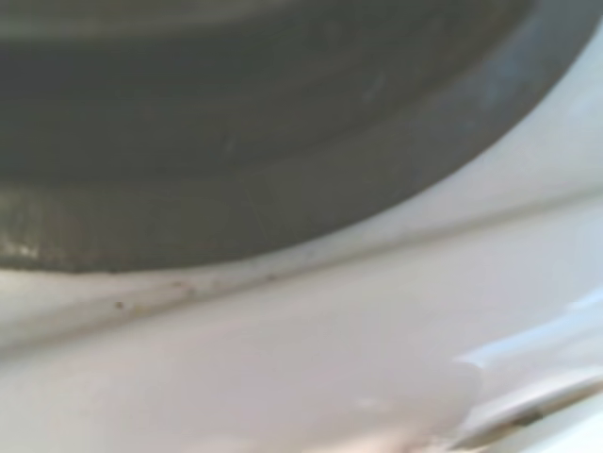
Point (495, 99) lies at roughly 10.6 cm from the camera.
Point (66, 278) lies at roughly 8.8 cm from the camera.
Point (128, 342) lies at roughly 8.6 cm from the camera.
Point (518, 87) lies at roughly 10.8 cm from the camera.
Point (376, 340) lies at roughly 9.5 cm from the camera.
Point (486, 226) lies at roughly 10.3 cm from the camera.
